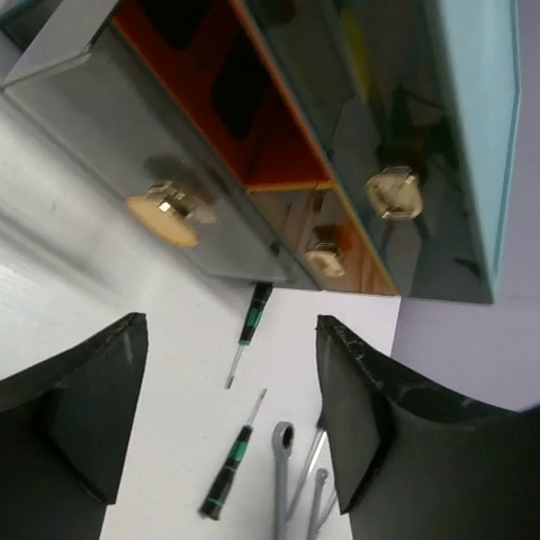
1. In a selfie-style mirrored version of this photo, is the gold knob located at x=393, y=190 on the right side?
No
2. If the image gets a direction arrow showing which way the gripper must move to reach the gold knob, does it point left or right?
Right
